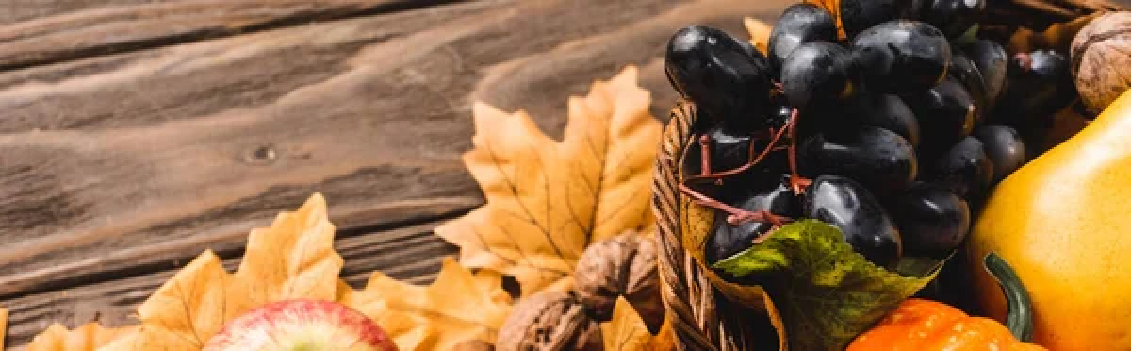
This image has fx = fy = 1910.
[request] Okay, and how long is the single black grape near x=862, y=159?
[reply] 26 millimetres
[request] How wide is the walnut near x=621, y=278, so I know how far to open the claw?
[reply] 26 millimetres
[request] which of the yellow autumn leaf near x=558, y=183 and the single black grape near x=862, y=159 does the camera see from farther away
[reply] The yellow autumn leaf
